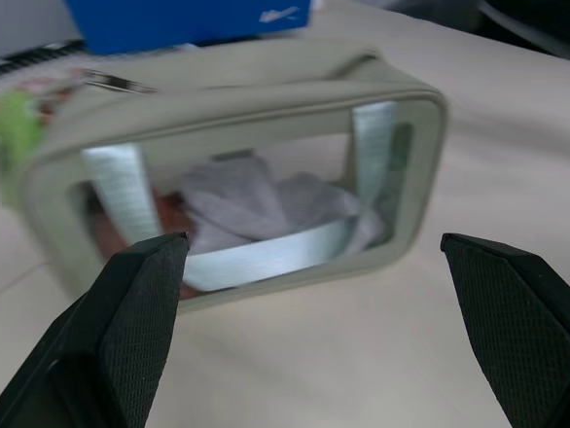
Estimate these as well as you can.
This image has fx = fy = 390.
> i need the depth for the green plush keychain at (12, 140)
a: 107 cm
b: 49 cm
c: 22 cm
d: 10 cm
c
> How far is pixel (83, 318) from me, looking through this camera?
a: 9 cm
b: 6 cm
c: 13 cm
b
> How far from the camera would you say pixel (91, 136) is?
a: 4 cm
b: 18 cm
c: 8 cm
b
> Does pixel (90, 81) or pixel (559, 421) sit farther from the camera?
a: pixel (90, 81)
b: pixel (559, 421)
a
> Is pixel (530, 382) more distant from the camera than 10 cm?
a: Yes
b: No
b
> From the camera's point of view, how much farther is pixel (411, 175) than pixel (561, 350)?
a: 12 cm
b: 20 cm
b
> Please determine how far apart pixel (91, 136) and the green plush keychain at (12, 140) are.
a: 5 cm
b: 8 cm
b
